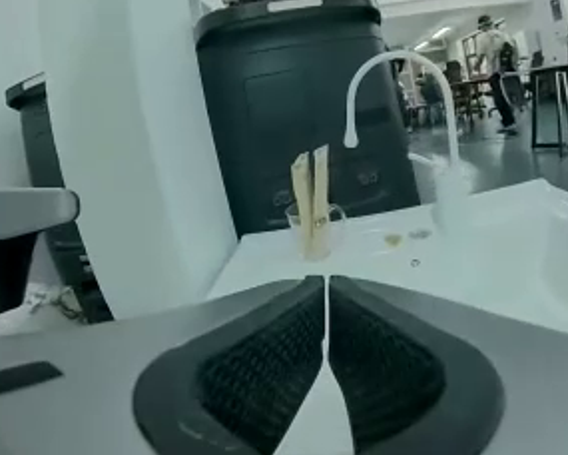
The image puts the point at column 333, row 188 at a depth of 0.761 m.
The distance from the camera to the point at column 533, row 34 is 3.755 m.
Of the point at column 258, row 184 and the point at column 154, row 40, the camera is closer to the point at column 154, row 40.
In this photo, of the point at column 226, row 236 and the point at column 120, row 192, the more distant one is the point at column 226, row 236.
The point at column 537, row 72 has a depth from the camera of 1.741 m.
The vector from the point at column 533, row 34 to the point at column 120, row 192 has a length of 6.909 m.
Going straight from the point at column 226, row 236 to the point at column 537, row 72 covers 2.737 m.
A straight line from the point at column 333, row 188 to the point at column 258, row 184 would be 0.192 m long.
